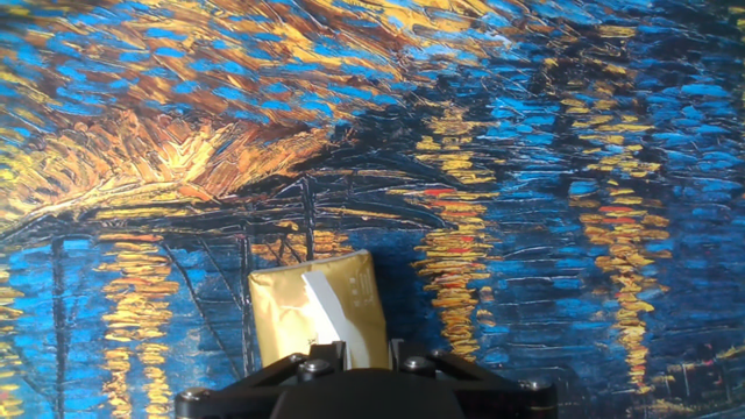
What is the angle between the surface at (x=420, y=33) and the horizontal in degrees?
0°.

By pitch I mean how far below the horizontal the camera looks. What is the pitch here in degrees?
85°.

